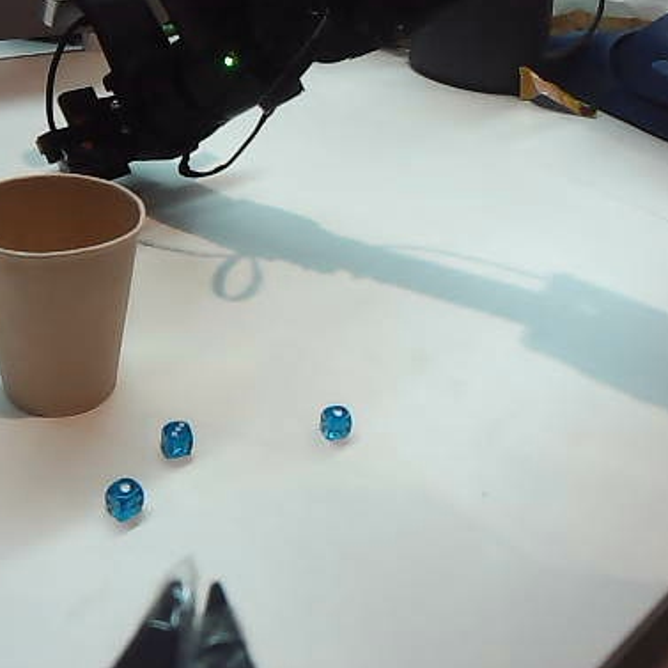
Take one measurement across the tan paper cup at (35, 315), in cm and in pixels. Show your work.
True size: about 10.9 cm
Edge pixels: (20, 407), (59, 173)
Apparent size = sqrt((59 - 20)^2 + (407 - 173)^2) = 237 px
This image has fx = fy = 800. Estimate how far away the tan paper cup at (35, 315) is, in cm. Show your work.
Depth = focal length * true size / apparent size = 800 * 10.9 / 237 = 36.8 cm
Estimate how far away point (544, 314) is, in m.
0.499
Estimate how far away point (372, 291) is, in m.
0.498
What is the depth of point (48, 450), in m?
0.354
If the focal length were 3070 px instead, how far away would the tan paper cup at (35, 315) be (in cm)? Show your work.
Depth = focal length * true size / apparent size = 3070 * 10.9 / 237 = 141.2 cm
